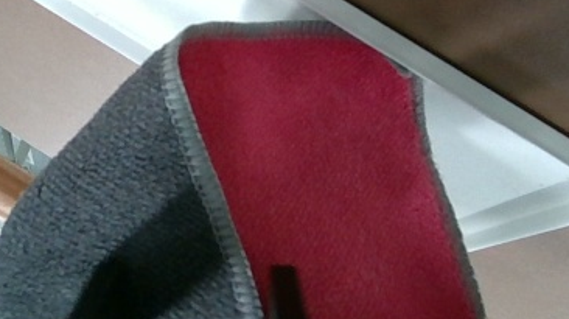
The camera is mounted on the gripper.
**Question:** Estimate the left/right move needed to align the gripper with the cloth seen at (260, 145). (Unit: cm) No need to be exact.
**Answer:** 2 centimeters to the right

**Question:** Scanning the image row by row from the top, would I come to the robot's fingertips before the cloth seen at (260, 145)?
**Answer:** no

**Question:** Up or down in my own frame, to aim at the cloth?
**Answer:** up

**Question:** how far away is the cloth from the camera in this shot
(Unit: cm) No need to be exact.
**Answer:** approx. 16 centimeters

